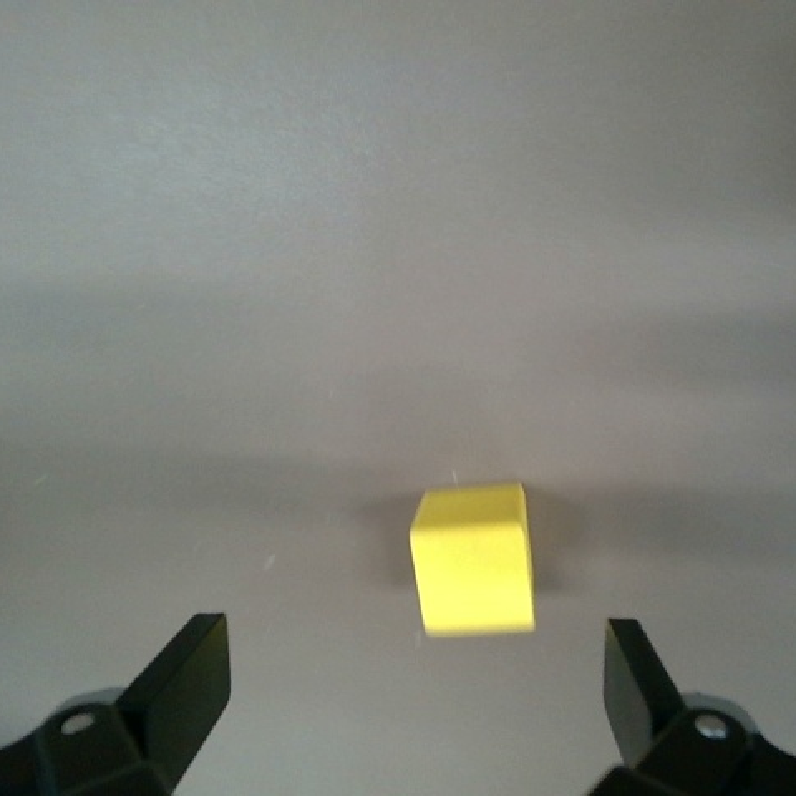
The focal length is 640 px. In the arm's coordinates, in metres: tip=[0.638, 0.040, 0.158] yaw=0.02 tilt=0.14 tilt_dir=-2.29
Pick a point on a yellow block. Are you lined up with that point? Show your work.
Yellow block: pixel (470, 546)
Going straight down, the gripper lands at: (470, 450)
Offset right in the image ≈ 0.002 m
Offset up in the image ≈ -0.028 m
Image right, in the arm's axes = (cos(yaw), sin(yaw)) = (cos(0.02), sin(0.02)) = (1.000, 0.020)
Image up, in the arm's axes = (-sin(yaw), cos(yaw)) = (-0.020, 1.000)
Move = offset right * image right + offset up * image up = 0.002 * (1.000, 0.020) + (-0.028) * (-0.020, 1.000) = (0.003, -0.028) m
Goal = tip + move = (0.638, 0.040) + (0.003, -0.028) = (0.641, 0.012) m
Length of the move = sqrt(0.003^2 + (-0.028)^2) = 0.028 m
Lined up (within 0.02 m)? 0.028 >= 0.02, so no
